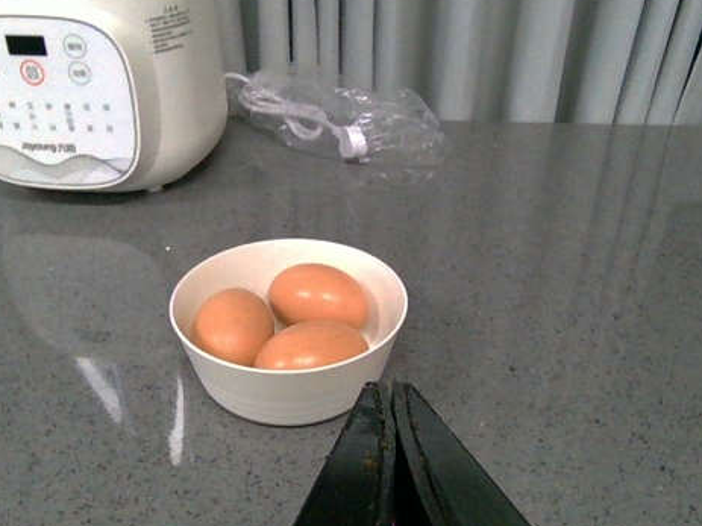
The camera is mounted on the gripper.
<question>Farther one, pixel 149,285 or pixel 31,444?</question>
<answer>Pixel 149,285 lies farther out.</answer>
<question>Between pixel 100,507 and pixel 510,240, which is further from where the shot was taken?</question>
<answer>Farther: pixel 510,240</answer>
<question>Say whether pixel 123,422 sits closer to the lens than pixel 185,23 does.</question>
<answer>yes</answer>
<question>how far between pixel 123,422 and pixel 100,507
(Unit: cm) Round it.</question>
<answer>Just about 5 centimeters.</answer>
